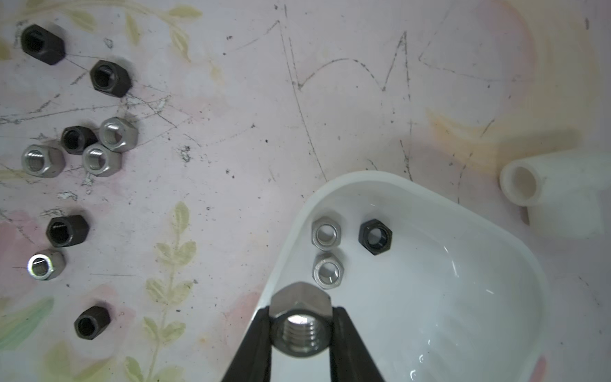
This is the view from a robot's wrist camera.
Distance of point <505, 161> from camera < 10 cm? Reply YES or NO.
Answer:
NO
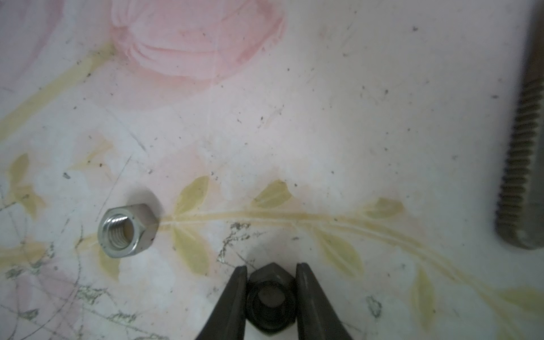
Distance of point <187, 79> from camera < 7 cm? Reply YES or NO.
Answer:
NO
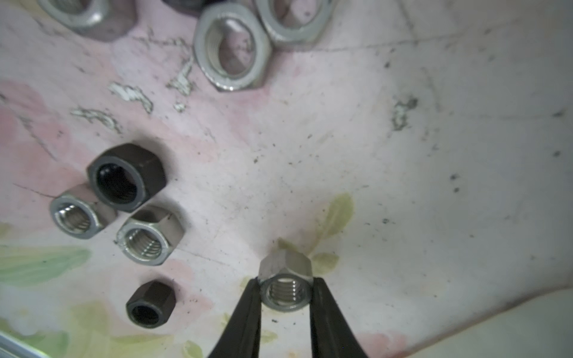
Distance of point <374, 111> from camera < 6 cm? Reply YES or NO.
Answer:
NO
